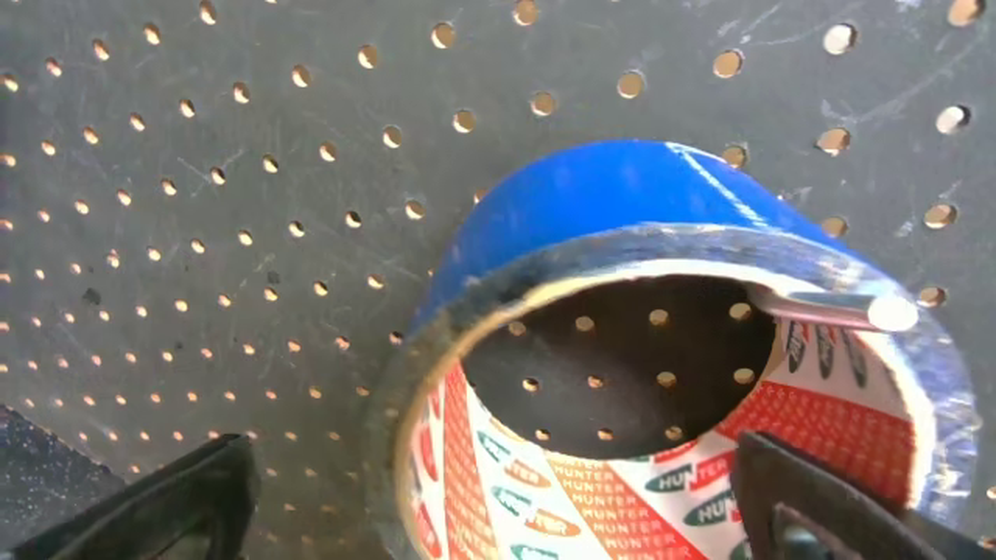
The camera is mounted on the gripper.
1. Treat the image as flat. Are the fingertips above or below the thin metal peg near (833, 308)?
below
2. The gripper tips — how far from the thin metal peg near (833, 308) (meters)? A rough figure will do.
approx. 0.06 m
